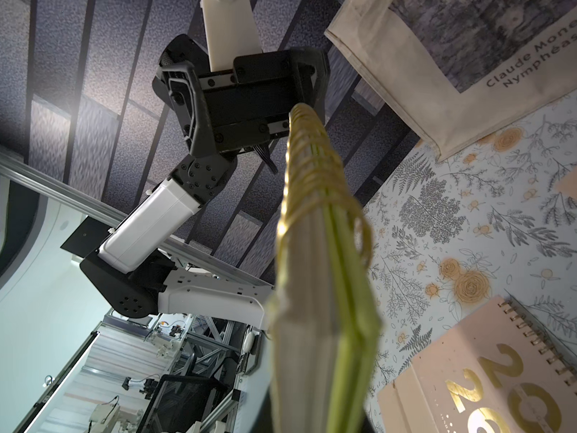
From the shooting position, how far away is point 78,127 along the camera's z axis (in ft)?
2.104

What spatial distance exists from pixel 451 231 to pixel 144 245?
0.473 meters

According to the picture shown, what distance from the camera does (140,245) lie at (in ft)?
1.270

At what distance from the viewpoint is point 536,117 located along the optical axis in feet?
1.029

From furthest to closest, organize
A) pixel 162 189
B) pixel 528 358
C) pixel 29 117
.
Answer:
pixel 29 117
pixel 162 189
pixel 528 358

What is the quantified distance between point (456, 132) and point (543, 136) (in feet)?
0.423

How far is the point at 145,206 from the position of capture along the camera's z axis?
1.198 feet

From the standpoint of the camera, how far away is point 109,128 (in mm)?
638

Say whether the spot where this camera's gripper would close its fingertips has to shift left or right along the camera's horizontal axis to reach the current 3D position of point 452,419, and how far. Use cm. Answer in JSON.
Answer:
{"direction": "right", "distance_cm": 16.7}

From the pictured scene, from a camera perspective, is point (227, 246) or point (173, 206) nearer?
point (173, 206)

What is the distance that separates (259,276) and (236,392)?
34.9cm

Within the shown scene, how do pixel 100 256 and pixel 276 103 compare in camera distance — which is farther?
pixel 100 256

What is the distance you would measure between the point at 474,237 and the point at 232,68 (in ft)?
1.168

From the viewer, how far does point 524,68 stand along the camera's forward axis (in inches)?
11.96

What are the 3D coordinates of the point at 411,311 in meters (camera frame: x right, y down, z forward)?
(0.191, 0.136, 0.358)

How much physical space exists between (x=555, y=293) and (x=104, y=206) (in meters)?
0.963

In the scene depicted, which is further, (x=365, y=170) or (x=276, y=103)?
(x=365, y=170)

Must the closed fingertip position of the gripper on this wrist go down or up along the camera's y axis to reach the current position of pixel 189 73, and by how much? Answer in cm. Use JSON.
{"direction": "up", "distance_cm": 14.7}

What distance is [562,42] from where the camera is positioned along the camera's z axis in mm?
272

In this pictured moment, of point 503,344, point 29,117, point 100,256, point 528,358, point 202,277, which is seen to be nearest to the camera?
point 528,358

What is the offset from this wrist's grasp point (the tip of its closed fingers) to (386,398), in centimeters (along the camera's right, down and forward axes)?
(13.1, 18.8, 23.6)

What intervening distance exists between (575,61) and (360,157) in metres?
0.400

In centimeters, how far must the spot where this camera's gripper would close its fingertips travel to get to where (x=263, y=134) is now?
17.3

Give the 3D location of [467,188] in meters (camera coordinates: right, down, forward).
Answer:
(0.287, -0.041, 0.364)

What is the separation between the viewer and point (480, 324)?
255 millimetres

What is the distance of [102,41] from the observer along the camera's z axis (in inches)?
21.38

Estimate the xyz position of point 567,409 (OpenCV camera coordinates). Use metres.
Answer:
(0.227, 0.146, 0.177)
